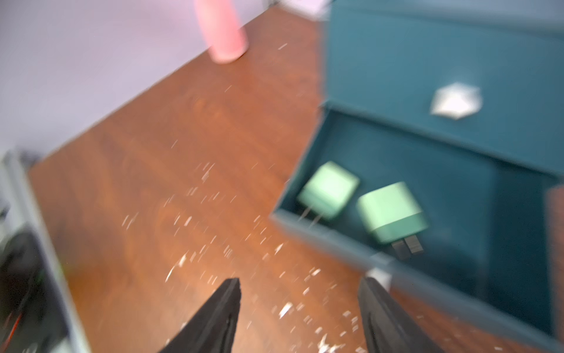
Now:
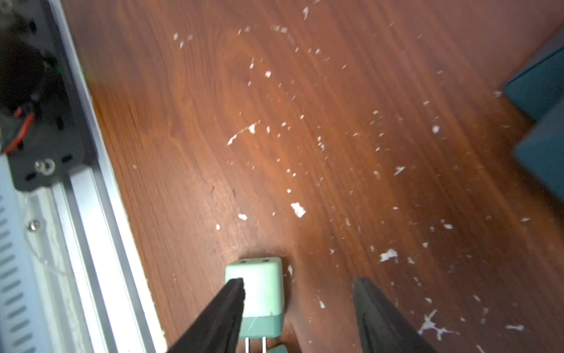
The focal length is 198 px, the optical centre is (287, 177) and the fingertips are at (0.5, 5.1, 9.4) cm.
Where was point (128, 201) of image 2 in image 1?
out of view
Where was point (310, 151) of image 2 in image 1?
[222, 259]
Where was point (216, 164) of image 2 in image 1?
[160, 297]
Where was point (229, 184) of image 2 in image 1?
[171, 306]
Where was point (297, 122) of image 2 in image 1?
[210, 244]
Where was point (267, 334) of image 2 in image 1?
out of view
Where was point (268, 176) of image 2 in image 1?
[197, 289]
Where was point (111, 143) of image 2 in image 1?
[82, 313]
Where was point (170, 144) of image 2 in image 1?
[126, 295]
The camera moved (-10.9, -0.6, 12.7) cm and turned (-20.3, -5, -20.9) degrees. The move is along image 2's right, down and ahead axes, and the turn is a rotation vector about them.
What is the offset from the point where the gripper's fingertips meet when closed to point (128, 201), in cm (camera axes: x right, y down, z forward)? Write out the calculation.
In image 1: out of view, so can't triangulate
Depth: about 18.7 cm
Right of the camera: about -15.1 cm
Down from the camera: about 2.1 cm
From the fingertips = (right, down, depth) - fingertips = (-15.1, 2.1, 18.7) - (0.5, 5.1, 9.4) = (-15.6, -3.0, 9.3) cm
If I closed now, would that point be between the fingertips? no
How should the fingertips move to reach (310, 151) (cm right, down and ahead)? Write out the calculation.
In image 1: (222, 259)
Lens distortion: small
Without the rotation = (222, 259) rotated by (20.3, 5, 20.9) degrees = (233, 162)
Shift in x = 233 - 310 = -77 px
Pixels from centre = 233 - 287 = -54 px
Depth = (focal length * move right - pixels from centre * move ahead) / shift = (198 * (-10.9) - (-54) * 12.7) / (-77) = (-2158.2 - (-685.8)) / (-77) = -1472.4 / (-77) = 19.1 cm
Right of the camera: about 2.2 cm
Down from the camera: about -2.3 cm
From the fingertips = (right, down, depth) - fingertips = (2.2, -2.3, 19.1) - (0.5, 5.1, 9.4) = (1.7, -7.4, 9.7) cm
If I closed now, would that point be between the fingertips? no
